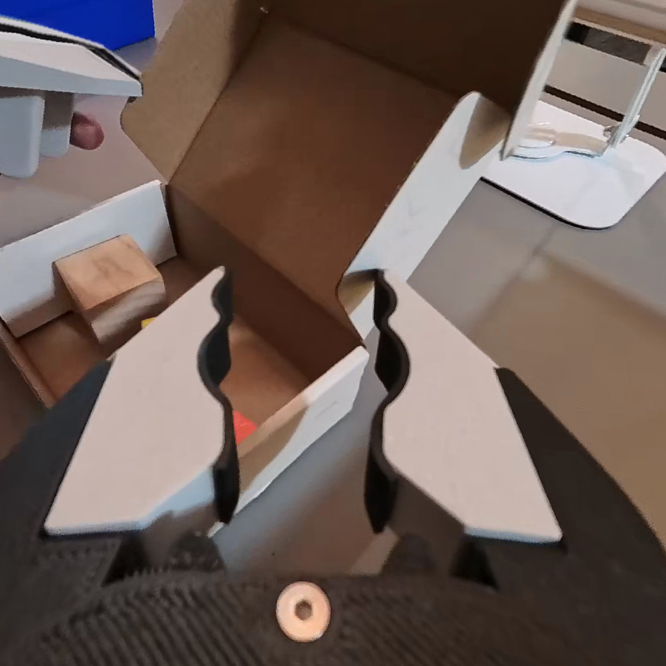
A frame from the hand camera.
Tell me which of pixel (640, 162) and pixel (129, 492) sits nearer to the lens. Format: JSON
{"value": "pixel (129, 492)"}
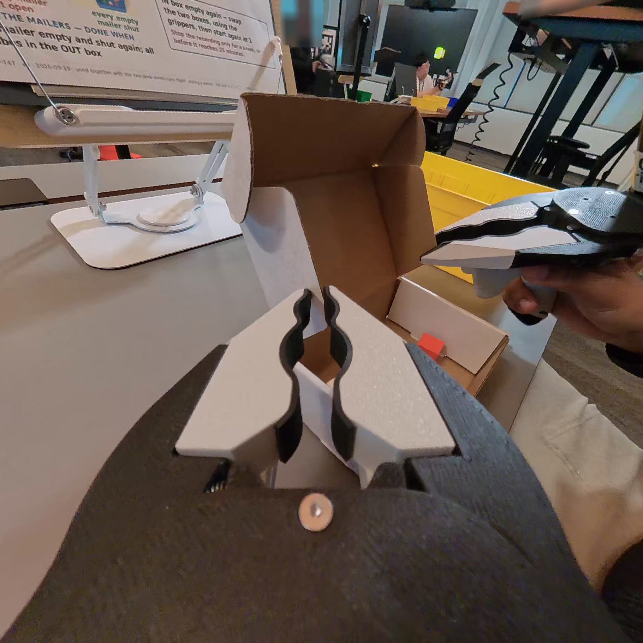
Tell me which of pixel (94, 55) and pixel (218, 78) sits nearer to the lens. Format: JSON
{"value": "pixel (94, 55)"}
